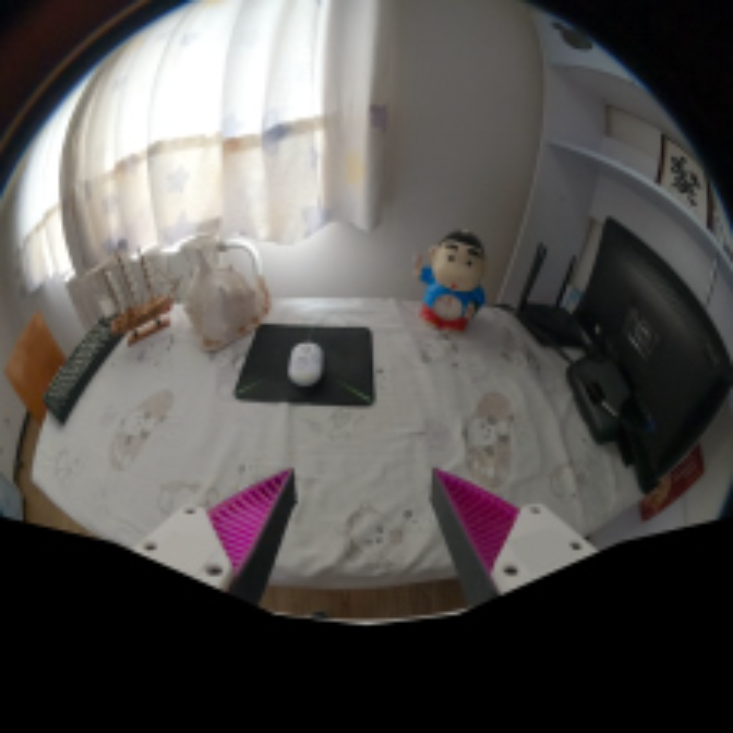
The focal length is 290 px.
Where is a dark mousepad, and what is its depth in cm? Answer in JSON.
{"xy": [348, 381], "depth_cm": 52.0}
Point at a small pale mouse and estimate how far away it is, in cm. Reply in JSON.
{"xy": [305, 361], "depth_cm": 49.6}
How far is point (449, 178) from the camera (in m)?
0.68
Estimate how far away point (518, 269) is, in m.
0.84
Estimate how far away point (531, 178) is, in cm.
63.1
